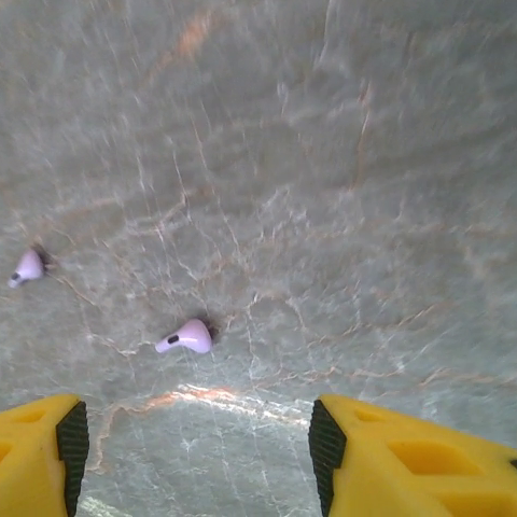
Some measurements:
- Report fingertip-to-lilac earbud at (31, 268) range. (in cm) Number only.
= 17.9
